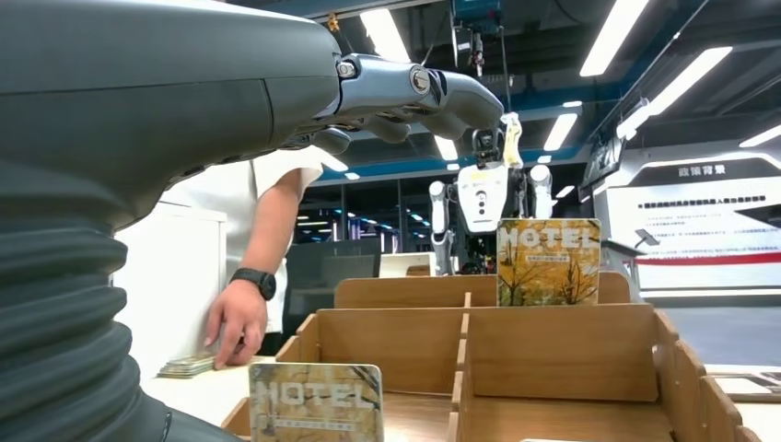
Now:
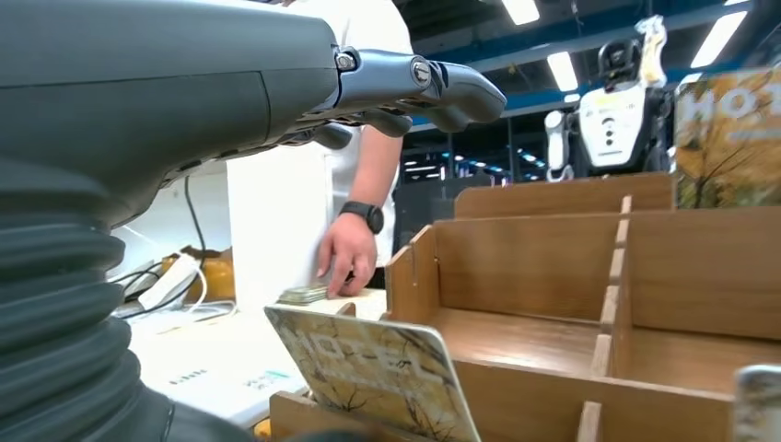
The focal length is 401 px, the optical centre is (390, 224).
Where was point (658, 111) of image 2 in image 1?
[519, 188]
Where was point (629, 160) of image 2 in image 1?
[497, 228]
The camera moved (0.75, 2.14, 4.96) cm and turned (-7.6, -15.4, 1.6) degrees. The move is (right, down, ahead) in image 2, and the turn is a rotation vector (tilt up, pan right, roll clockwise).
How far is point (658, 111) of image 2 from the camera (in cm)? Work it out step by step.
Match in image 1: (519, 188)
Lens distortion: small
Without the rotation = (519, 188) rotated by (7.6, 15.4, -1.6) degrees = (656, 118)
Disparity in y = 118 - 111 = 7 px, too small to triangulate
Estimated depth ≈ 159.6 cm
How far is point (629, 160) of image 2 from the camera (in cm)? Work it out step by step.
Match in image 1: (497, 228)
Lens distortion: small
Without the rotation = (497, 228) rotated by (7.6, 15.4, -1.6) degrees = (626, 166)
Disparity in y = 166 - 160 = 6 px, too small to triangulate
Estimated depth ≈ 163.8 cm
